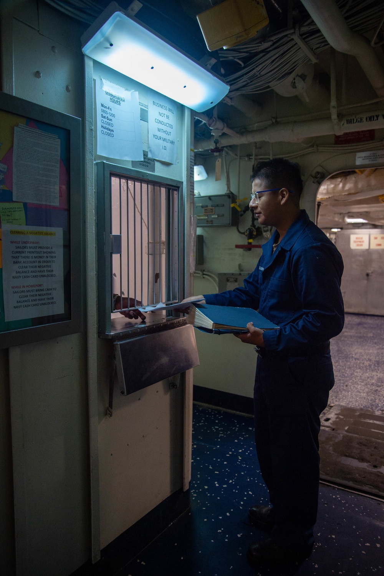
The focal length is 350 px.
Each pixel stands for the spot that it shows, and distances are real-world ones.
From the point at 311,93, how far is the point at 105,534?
9.87 feet

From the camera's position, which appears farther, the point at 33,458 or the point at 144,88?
the point at 144,88

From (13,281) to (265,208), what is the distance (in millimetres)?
1182

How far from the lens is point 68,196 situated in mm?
1248

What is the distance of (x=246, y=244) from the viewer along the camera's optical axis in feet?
10.7

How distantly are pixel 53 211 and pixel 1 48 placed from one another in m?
0.50

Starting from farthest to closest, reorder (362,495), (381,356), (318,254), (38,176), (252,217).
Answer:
(381,356), (252,217), (362,495), (318,254), (38,176)

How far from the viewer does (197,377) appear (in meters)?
3.51

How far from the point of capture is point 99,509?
4.78ft

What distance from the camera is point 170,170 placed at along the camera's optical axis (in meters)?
1.78

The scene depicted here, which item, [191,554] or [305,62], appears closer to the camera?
[191,554]

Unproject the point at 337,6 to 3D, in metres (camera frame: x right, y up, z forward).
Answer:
(0.65, 1.25, 1.56)

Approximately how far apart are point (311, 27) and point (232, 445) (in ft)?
8.77

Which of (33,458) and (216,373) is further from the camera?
(216,373)

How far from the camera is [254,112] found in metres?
2.97

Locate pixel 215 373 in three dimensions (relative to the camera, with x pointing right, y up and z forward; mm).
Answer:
(225, -833, 3406)

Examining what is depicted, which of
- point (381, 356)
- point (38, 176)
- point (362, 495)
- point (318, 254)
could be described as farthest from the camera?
point (381, 356)

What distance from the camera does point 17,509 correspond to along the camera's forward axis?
3.80 feet

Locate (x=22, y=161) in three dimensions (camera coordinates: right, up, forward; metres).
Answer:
(-0.53, 0.40, 1.10)

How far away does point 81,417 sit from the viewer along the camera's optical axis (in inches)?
55.2

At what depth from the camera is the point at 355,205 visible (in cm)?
617

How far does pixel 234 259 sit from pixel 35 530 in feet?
8.51

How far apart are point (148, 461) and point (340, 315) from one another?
1.14 m
